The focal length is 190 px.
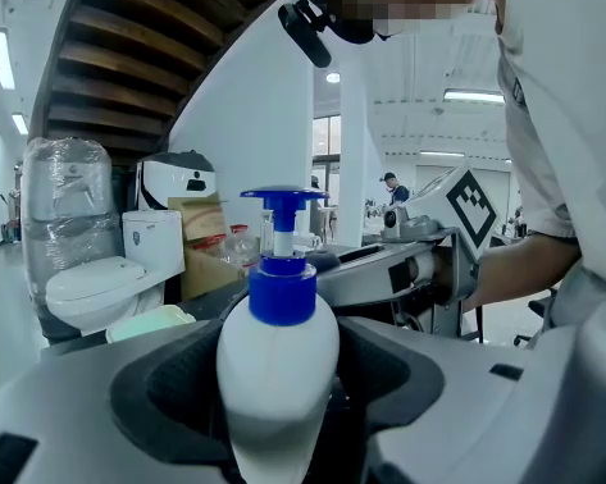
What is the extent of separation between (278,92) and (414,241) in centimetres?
143.5

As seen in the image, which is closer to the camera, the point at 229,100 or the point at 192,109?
the point at 229,100

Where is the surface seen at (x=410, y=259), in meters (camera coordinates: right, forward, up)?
(0.078, 0.134, -0.013)

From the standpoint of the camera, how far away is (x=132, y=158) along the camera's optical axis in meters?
1.587

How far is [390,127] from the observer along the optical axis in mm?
3725

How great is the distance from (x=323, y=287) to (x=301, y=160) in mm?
1154

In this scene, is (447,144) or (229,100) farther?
(447,144)

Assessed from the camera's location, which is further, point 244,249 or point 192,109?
point 192,109

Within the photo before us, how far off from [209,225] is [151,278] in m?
0.450

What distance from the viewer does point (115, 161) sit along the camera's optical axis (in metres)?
1.433

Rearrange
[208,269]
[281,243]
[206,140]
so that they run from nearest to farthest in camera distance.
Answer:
[281,243] < [208,269] < [206,140]

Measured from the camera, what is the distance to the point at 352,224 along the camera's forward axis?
1896mm

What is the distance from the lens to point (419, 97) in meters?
2.454

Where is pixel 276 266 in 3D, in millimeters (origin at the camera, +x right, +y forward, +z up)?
(-12, 88, -12)

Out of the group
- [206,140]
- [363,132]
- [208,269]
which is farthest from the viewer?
[363,132]

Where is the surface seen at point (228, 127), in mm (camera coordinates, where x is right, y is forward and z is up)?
(-587, 1329, 931)

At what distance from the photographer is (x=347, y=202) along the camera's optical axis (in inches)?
73.86

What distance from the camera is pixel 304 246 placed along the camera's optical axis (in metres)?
0.646

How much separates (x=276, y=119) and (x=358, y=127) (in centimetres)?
95.5

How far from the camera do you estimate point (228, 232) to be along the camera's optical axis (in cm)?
121.9

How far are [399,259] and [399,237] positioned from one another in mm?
59

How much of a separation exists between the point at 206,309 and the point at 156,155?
1.240 metres

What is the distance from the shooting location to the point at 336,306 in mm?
135
